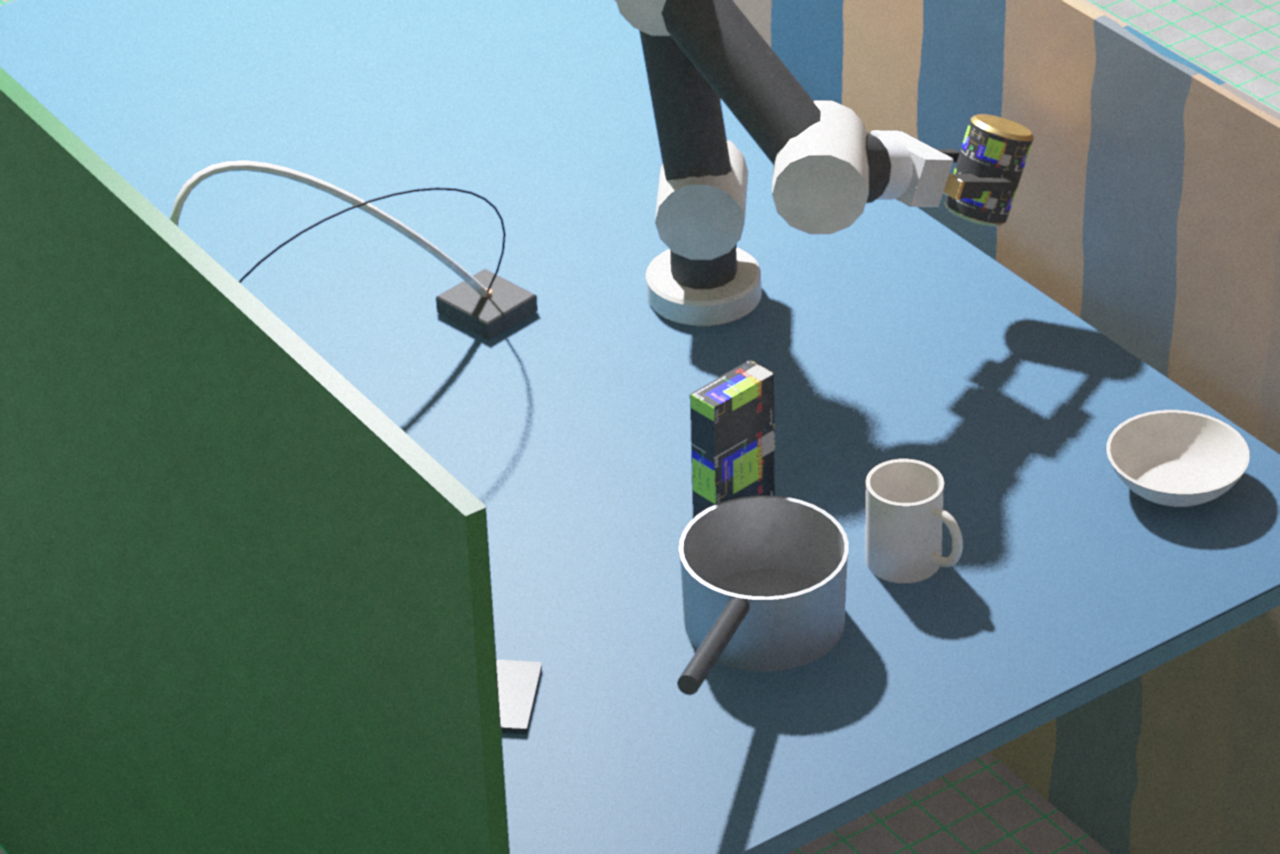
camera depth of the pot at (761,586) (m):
3.47
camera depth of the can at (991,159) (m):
3.76
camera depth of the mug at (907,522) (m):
3.43
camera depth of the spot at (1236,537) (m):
3.52
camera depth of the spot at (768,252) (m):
3.99
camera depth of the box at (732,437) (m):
3.46
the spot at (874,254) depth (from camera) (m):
3.98
